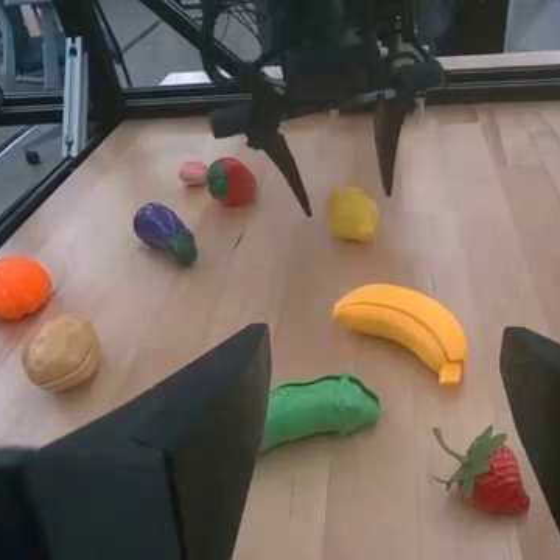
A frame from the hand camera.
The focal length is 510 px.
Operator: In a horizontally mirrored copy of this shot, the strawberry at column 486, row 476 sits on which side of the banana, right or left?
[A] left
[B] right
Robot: A
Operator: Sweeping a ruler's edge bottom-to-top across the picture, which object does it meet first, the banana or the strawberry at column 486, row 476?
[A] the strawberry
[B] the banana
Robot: A
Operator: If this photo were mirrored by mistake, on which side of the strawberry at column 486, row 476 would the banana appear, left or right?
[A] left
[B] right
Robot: B
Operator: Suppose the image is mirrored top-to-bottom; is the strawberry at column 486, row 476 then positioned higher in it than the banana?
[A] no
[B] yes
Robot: B
